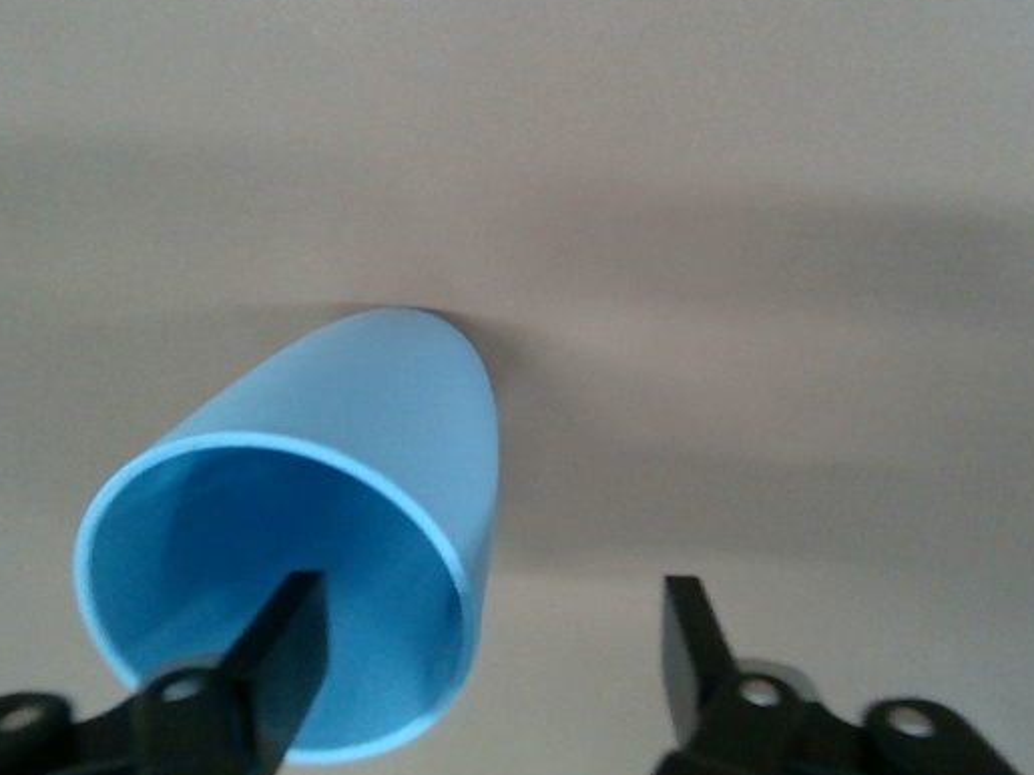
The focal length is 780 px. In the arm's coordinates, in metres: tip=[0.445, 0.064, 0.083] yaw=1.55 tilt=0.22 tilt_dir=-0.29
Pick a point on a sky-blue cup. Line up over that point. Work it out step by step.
Sky-blue cup: at (342, 462)
Going straight down, the gripper lands at: (530, 425)
Gap right in the picture ≈ -0.022 m
Gap up in the picture ≈ 0.048 m, after correcting for the viewing angle (in raw pixels, the point is below the landing spot)
Picture right, in the arm's axes = (cos(yaw), sin(yaw)) = (cos(1.55), sin(1.55)) = (0.021, 1.000)
Picture up, in the arm's axes = (-sin(yaw), cos(yaw)) = (-1.000, 0.021)
Move = gap right · picture right + gap up · picture up = -0.022 · (0.021, 1.000) + 0.048 · (-1.000, 0.021) = (-0.048, -0.021) m
Target = tip + move = (0.445, 0.064) + (-0.048, -0.021) = (0.397, 0.043) m
Length of the move = √((-0.048)² + (-0.021)²) = 0.052 m
Lined up before moving (within 0.02 m)? 0.052 ≥ 0.02, so no
